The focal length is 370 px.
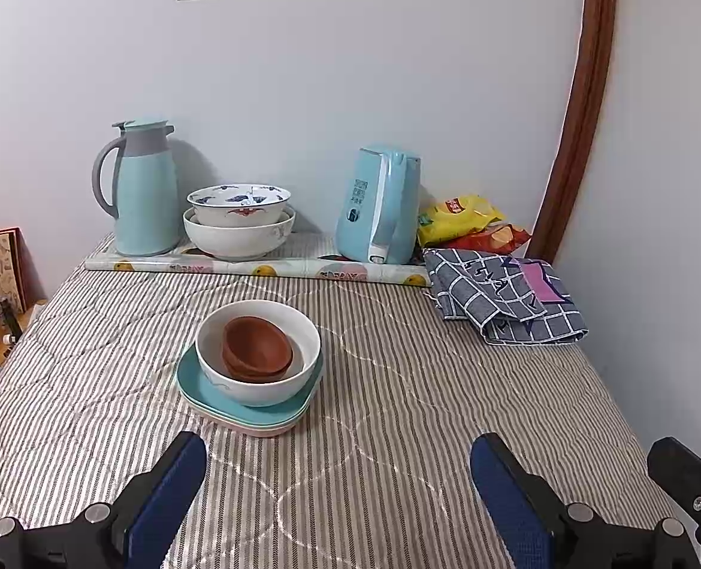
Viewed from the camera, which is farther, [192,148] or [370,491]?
[192,148]

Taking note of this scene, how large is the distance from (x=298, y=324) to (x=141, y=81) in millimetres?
589

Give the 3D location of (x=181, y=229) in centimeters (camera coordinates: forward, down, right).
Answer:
(65.5, -11.5, -32.2)

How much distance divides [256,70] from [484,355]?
62.5cm

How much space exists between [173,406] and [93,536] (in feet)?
1.062

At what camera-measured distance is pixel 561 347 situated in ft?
1.789

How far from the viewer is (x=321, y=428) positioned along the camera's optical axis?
13.82 inches

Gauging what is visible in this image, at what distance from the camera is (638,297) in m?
0.536

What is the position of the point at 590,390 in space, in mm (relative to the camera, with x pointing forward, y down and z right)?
(468, 150, 376)

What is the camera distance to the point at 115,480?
0.252m

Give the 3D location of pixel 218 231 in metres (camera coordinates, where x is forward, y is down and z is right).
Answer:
(0.531, -0.084, -0.198)

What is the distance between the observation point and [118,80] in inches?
21.08

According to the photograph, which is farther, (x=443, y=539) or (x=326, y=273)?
(x=326, y=273)

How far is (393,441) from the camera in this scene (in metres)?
0.348

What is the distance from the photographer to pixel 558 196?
2.462 feet

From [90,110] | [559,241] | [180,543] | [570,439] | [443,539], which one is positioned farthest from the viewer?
[559,241]

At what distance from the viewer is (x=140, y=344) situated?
0.413 metres

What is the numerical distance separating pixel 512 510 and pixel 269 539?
247 mm

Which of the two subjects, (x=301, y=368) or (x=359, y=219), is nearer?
(x=301, y=368)

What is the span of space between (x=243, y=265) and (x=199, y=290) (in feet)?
0.269

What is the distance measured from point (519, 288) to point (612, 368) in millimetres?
276

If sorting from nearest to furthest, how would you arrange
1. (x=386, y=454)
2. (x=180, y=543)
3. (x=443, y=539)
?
(x=180, y=543) → (x=443, y=539) → (x=386, y=454)

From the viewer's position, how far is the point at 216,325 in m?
0.356
